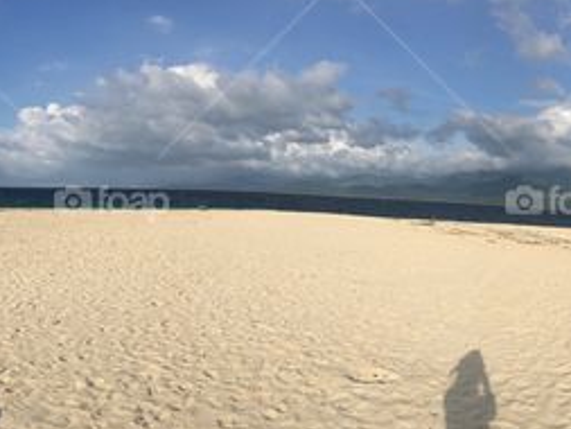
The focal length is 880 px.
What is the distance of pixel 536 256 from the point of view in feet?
113

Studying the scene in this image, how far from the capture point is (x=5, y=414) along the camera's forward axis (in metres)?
11.1

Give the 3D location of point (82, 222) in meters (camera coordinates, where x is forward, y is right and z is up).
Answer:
(44.26, -8.70, -0.36)

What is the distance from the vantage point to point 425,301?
19.9m

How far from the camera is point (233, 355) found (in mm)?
14018

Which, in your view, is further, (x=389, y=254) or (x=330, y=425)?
(x=389, y=254)

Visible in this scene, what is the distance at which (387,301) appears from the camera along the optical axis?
64.6ft

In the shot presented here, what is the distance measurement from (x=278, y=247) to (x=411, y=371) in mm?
20063

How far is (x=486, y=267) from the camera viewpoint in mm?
28530

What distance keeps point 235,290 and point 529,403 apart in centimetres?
1068

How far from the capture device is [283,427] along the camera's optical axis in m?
10.5

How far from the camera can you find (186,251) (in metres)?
30.2

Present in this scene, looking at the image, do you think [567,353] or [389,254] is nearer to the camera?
[567,353]

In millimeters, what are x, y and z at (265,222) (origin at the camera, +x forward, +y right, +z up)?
(49873, -739, -434)

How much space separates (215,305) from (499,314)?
577 centimetres

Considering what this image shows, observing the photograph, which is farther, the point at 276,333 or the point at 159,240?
the point at 159,240

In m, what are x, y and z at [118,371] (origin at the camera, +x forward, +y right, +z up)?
(13.06, -2.12, -2.14)

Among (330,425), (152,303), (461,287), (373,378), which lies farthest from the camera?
(461,287)

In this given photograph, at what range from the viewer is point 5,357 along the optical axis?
45.3ft

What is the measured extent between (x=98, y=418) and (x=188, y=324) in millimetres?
5731

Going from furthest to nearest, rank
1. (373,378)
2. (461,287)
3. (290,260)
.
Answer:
1. (290,260)
2. (461,287)
3. (373,378)

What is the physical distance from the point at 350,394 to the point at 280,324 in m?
4.98

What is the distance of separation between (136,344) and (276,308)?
416 centimetres
